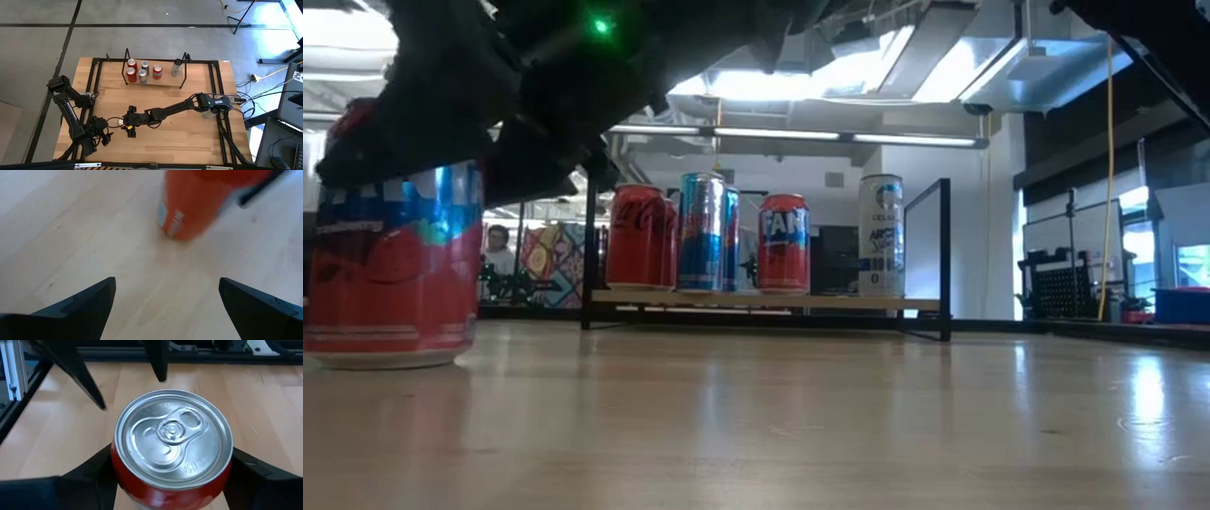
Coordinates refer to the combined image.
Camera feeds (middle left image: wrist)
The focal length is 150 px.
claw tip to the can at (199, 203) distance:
2.4 in
